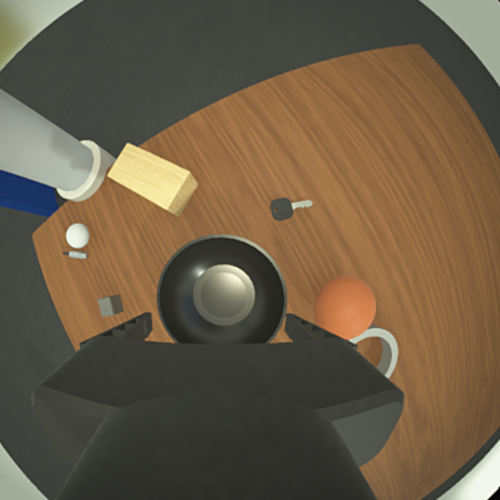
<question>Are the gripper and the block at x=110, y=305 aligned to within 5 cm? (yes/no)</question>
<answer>no</answer>
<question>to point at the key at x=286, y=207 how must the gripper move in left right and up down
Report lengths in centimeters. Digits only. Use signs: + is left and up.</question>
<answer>-7.6, +9.5</answer>
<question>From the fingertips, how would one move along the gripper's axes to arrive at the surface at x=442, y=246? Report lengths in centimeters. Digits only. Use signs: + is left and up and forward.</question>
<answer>-31.9, +5.2, +5.9</answer>
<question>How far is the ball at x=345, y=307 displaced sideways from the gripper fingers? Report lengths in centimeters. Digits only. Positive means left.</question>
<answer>-11.2</answer>
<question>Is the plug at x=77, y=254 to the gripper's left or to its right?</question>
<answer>left</answer>
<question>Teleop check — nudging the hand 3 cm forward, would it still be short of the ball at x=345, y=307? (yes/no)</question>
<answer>no</answer>
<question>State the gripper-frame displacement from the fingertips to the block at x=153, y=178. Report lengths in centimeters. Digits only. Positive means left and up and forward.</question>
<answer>+6.7, +12.4, +6.8</answer>
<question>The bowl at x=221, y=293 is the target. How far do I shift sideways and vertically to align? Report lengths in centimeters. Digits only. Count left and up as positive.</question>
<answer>-0.3, +0.0</answer>
